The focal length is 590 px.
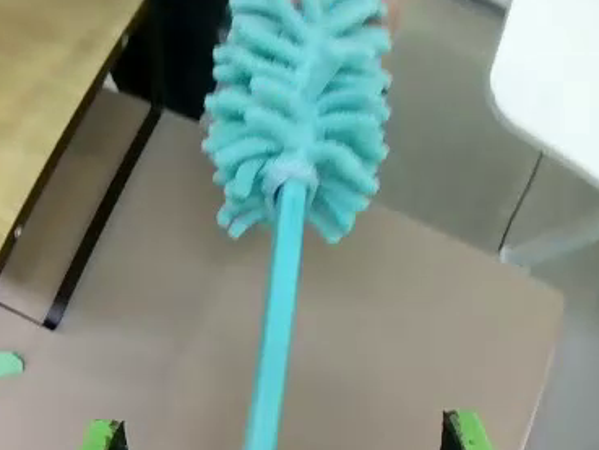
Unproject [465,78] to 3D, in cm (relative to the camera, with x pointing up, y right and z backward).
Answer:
(41.1, 46.9, -157.6)

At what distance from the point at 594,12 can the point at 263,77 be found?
58.5 cm

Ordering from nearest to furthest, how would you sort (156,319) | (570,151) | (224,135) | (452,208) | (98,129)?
(224,135) < (156,319) < (98,129) < (570,151) < (452,208)

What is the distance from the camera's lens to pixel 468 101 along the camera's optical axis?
5.106 ft

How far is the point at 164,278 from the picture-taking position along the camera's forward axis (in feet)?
1.443

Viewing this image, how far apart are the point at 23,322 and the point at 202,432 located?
16.2 cm

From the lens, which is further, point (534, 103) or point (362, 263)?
point (534, 103)

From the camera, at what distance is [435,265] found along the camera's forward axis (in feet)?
1.591

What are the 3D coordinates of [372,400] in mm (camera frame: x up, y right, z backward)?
(-137, 59, -445)

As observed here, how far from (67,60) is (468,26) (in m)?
1.554

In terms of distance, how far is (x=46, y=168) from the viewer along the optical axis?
290 millimetres

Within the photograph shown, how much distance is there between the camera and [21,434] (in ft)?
1.272

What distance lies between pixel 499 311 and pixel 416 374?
0.096 m

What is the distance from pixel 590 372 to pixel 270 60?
147.1cm

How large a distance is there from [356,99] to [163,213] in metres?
0.262

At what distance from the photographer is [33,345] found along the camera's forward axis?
1.336ft

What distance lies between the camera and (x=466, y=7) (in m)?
1.656

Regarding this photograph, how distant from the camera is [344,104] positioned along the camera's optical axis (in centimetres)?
23.0

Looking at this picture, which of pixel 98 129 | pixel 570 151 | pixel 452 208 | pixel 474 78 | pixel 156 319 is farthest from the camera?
pixel 474 78

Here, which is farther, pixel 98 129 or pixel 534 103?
pixel 534 103

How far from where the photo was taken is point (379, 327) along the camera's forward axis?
1.513 ft

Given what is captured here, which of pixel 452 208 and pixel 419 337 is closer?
pixel 419 337

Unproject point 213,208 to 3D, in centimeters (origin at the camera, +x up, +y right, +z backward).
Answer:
(1.3, -6.8, -46.1)
